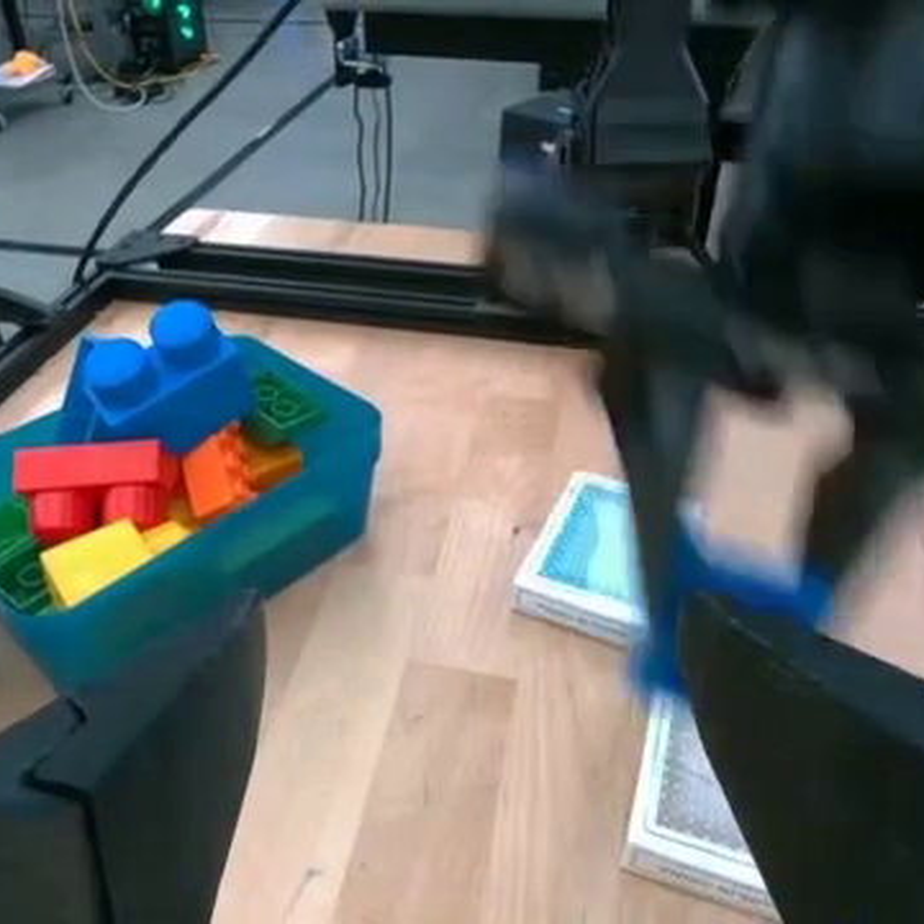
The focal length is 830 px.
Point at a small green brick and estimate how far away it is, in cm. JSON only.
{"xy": [288, 411], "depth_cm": 41.6}
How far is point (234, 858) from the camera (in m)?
0.29
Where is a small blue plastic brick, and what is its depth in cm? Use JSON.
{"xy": [168, 388], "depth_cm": 36.2}
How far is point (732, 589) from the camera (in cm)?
20.0
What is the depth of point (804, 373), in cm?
22.3
